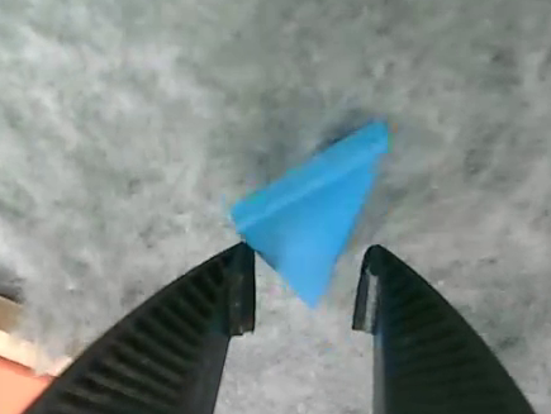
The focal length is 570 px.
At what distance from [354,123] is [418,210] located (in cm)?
2.6

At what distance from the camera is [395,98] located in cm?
10.6

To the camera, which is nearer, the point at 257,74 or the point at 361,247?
the point at 257,74

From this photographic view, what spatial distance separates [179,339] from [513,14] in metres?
0.079

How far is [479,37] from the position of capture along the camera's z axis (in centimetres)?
9.7

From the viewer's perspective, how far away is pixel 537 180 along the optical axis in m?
0.115

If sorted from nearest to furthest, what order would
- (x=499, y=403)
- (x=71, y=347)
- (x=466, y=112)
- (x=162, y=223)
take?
1. (x=499, y=403)
2. (x=466, y=112)
3. (x=162, y=223)
4. (x=71, y=347)

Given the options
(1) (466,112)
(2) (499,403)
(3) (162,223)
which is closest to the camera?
(2) (499,403)

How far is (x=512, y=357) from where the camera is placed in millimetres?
149

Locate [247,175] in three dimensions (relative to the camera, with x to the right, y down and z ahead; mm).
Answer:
(-6, -7, 119)

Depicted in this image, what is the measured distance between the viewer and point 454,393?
8.7 cm

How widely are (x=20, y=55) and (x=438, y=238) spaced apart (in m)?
0.092

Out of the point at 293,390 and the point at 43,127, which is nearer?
the point at 43,127

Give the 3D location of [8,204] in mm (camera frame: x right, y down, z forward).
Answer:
(-58, -1, 127)

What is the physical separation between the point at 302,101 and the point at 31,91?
5.1cm

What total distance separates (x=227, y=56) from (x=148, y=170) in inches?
1.23

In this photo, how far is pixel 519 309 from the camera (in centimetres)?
13.8

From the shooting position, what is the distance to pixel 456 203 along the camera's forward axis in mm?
120

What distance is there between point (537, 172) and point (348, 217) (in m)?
0.040

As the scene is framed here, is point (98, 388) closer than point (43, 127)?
Yes

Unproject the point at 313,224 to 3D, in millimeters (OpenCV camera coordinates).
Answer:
(8, 3, 113)

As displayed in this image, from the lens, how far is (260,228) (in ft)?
0.373

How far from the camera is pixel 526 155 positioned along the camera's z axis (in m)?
0.112
